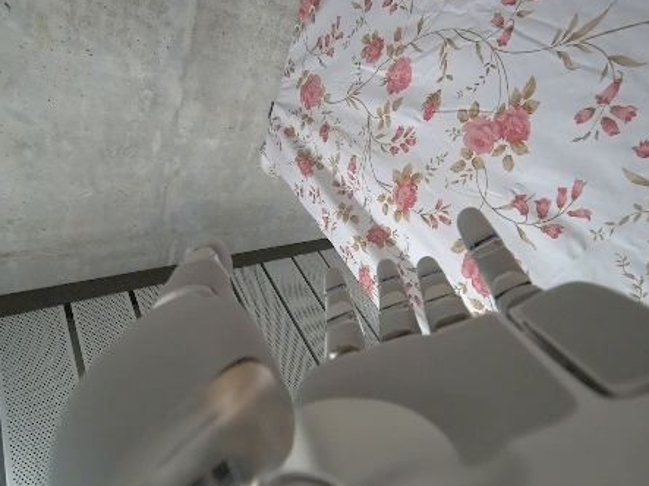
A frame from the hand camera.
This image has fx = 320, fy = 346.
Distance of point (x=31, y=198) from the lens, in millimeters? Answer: 895 millimetres
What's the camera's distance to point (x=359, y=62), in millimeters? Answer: 706 millimetres
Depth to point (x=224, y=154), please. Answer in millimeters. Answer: 1148 millimetres
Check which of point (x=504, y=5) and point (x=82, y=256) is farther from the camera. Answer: point (x=82, y=256)
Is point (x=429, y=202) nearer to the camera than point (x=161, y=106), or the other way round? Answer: point (x=429, y=202)
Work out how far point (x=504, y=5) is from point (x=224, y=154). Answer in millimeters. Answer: 900 millimetres
